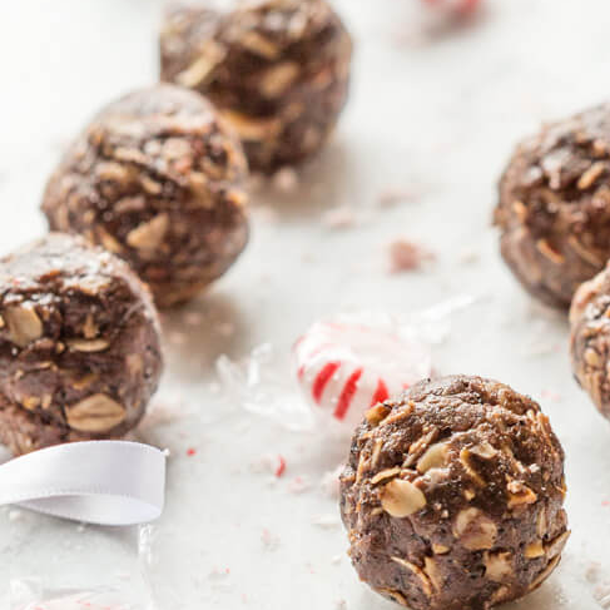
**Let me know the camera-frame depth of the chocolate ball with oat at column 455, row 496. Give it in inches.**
The z-distance from the camera to the chocolate ball with oat at column 455, row 496 is 15.8 inches.

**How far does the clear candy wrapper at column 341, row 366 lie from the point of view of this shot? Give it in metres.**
The estimated depth of the clear candy wrapper at column 341, row 366 from the camera is 0.437 metres.

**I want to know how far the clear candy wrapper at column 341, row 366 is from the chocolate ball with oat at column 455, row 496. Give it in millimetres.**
The straight-line distance between the clear candy wrapper at column 341, row 366 and the chocolate ball with oat at column 455, row 496 is 42 millimetres.

